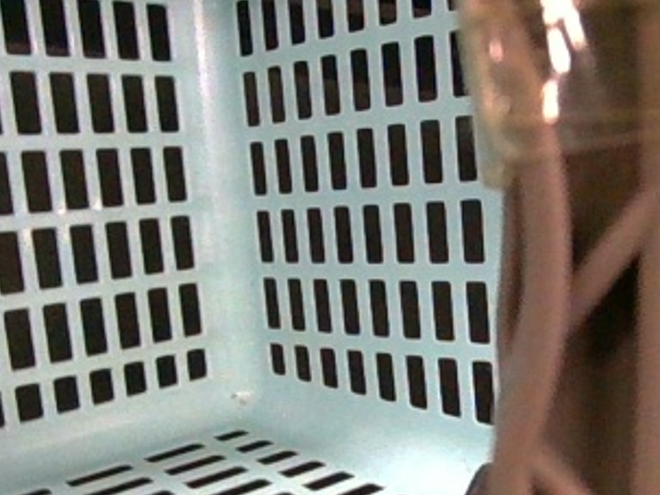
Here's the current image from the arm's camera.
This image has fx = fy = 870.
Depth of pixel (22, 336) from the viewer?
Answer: About 31.8 cm.
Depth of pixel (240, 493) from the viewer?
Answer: About 30.1 cm.
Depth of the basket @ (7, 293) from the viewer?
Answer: About 31.3 cm.
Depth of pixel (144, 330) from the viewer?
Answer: About 34.3 cm.
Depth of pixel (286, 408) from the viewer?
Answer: About 34.9 cm.
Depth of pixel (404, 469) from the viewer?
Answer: About 30.2 cm.
